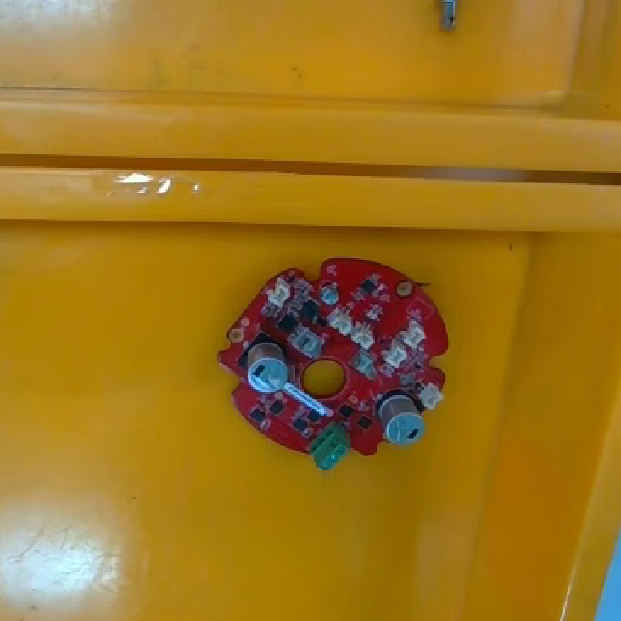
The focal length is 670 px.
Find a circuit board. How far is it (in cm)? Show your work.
Pixel: (382, 333)
Endpoints: (221, 352), (431, 358)
Size in pixels = sqrt((431 - 221)**2 + (358 - 352)**2) = 210 px
True size ~ 8.8 cm
Depth = focal length * true size / size in pixels = 670 * 8.8 / 210 = 28.1 cm
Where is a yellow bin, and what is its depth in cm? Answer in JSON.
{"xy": [56, 129], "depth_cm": 18.8}
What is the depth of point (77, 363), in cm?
27.9
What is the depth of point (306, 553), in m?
0.322
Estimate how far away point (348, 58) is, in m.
0.249
